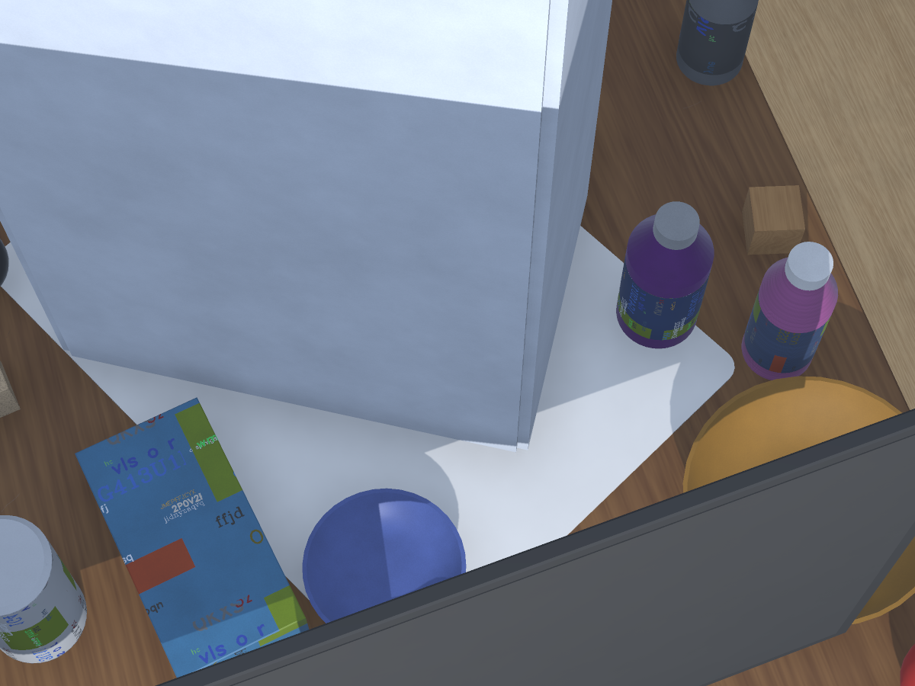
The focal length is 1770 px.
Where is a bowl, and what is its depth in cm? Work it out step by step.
Location: (378, 551)
Edges: (303, 572), (449, 518)
Apparent size = √((449 - 303)² + (572 - 518)²) = 156 px
True size ≈ 10.7 cm
Depth = focal length · true size / apparent size = 1770 · 10.7 / 156 = 121.4 cm
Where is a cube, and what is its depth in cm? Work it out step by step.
Location: (772, 219)
Edges: (772, 186), (774, 253)
Apparent size = √((774 - 772)² + (253 - 186)²) = 67 px
True size ≈ 5.0 cm
Depth = focal length · true size / apparent size = 1770 · 5.0 / 67 = 132.1 cm
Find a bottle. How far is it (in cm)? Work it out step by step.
Location: (791, 312)
Edges: (756, 296), (826, 324)
Apparent size = √((826 - 756)² + (324 - 296)²) = 75 px
True size ≈ 5.1 cm
Depth = focal length · true size / apparent size = 1770 · 5.1 / 75 = 120.4 cm
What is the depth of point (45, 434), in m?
1.275
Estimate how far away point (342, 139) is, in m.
0.925
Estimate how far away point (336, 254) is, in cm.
104.8
